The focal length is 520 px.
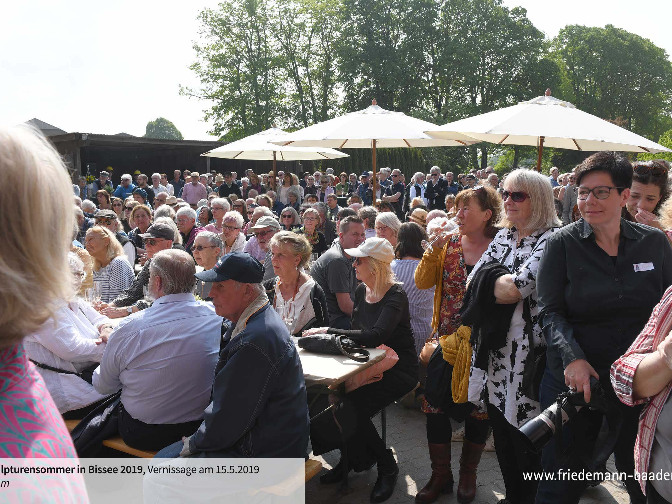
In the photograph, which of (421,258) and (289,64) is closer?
(421,258)

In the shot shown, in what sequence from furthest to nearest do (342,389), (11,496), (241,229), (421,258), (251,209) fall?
(251,209)
(241,229)
(421,258)
(342,389)
(11,496)

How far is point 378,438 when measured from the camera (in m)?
3.72

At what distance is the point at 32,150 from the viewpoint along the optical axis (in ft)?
2.66

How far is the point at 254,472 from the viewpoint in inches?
103

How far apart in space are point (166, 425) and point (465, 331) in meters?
1.89

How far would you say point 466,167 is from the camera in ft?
124

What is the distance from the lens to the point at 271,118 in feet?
132

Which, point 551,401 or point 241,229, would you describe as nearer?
point 551,401

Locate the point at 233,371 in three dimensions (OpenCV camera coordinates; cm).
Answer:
(-50, 58, 253)

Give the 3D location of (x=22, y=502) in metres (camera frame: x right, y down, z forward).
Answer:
(-0.44, 0.36, 0.74)

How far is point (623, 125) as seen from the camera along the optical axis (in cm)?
4293

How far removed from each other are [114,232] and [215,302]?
4.85m

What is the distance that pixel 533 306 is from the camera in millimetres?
2937

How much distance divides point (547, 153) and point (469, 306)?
42.4 metres

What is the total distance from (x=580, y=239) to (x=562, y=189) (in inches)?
400

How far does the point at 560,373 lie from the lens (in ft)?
8.15

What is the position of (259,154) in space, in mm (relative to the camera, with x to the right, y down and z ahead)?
(-1960, -2489, 13347)

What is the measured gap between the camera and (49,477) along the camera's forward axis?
778mm

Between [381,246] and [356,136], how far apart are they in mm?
3816

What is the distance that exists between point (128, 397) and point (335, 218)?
8.12 metres

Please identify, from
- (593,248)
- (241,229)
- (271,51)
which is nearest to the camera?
(593,248)

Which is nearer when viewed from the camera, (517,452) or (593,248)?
(593,248)
